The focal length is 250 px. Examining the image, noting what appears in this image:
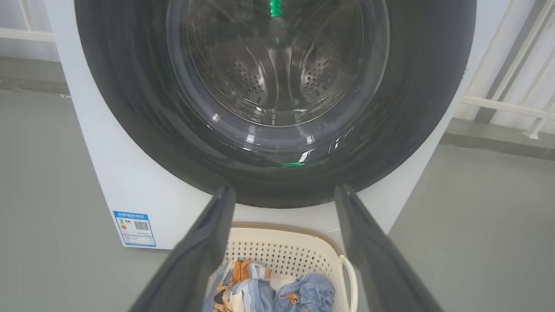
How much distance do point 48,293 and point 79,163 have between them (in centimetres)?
41.5

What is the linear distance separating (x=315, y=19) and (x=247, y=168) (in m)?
0.24

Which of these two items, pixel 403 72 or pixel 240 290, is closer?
pixel 403 72

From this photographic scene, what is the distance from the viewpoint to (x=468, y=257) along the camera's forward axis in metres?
0.65

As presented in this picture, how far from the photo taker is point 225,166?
39.6 centimetres

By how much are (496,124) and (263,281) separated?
1.57 metres

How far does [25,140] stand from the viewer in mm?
815

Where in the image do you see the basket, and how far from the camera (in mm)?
[292, 245], 525 mm

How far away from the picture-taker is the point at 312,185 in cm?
40.5

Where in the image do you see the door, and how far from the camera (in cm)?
[415,97], 32.7 cm

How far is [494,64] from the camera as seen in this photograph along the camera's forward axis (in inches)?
43.33

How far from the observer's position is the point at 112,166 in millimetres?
432

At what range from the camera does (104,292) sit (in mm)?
494

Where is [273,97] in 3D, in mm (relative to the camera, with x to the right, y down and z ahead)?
(-6, -97, 417)

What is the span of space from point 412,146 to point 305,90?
0.606 ft

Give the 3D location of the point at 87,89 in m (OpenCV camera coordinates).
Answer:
(-0.266, -0.093, 0.357)

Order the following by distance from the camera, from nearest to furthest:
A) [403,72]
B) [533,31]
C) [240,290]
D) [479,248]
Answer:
[403,72] → [240,290] → [479,248] → [533,31]

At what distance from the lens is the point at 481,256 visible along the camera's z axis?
66.0cm

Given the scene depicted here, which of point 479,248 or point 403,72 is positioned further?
point 479,248
